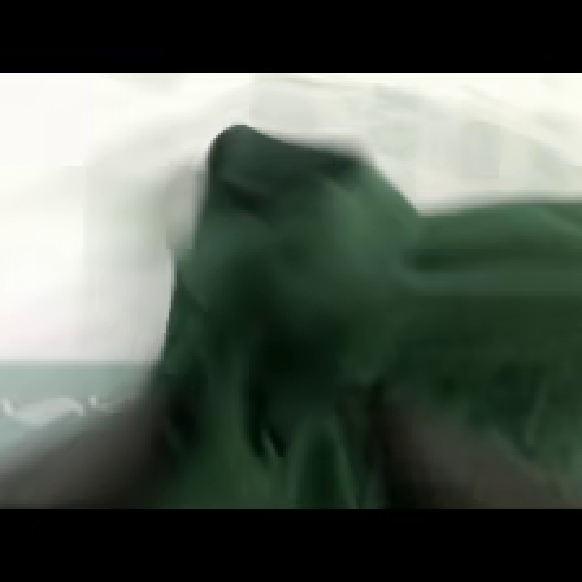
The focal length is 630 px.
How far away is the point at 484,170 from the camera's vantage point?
401 mm

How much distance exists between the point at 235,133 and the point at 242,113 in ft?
0.042

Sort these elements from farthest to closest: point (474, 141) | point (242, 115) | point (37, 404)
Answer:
point (474, 141) → point (242, 115) → point (37, 404)

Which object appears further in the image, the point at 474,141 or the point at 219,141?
the point at 474,141

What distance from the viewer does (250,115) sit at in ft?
0.991

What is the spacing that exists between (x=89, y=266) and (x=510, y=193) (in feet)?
0.945

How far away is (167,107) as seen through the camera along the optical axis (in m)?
0.278

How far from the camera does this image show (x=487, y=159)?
402 mm

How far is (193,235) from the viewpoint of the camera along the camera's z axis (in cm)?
28.6

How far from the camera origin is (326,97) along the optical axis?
328 mm

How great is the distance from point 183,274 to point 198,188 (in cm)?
4.0

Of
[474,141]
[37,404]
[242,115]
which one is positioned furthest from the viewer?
[474,141]

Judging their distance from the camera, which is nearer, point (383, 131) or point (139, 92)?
point (139, 92)

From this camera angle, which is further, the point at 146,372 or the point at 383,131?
the point at 383,131

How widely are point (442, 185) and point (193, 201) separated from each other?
170 millimetres

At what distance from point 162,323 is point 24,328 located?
0.192 ft

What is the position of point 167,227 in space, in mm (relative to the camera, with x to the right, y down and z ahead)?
(-46, -33, 278)

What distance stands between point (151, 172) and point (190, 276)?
4.9 cm

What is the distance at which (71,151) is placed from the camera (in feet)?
0.834

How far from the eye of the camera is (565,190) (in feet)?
1.478

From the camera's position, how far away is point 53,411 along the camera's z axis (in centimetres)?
25.1

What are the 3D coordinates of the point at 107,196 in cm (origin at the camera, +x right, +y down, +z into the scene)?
(-6.9, -4.4, 26.3)

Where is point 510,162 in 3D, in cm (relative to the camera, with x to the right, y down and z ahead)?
(15.9, -9.3, 41.5)
